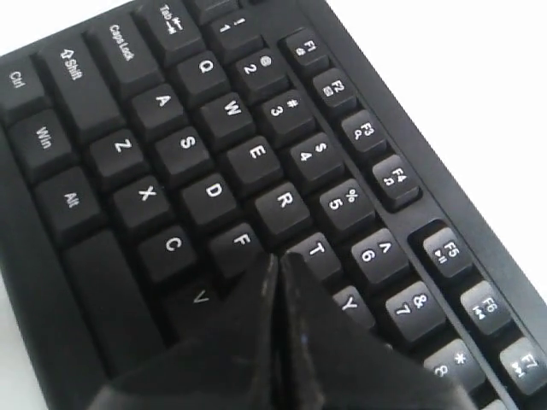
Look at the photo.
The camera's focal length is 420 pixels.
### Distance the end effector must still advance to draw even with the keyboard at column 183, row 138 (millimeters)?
Roughly 38 millimetres

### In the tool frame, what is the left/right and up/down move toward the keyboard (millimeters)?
Left: 31 millimetres, then up: 40 millimetres

